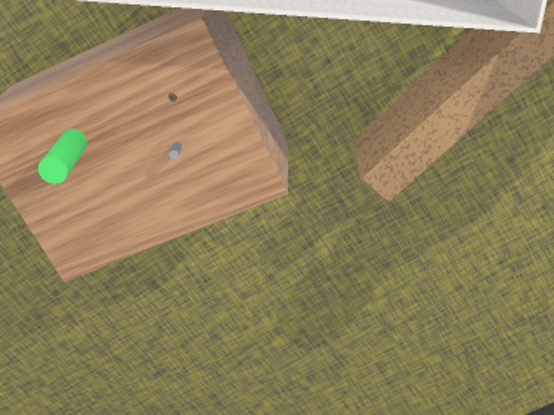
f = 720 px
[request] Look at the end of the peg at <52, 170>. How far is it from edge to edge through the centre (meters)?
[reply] roughly 0.014 meters
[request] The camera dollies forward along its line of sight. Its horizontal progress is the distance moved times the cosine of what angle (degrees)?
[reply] roughly 63°
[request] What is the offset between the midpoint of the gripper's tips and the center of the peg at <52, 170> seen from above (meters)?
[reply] roughly 0.123 meters
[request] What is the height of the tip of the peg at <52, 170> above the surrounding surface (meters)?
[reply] roughly 0.037 meters
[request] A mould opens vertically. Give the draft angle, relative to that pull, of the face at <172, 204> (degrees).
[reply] roughly 90°
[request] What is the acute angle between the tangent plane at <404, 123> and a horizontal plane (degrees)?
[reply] roughly 90°
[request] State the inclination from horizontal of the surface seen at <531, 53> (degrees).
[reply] roughly 0°
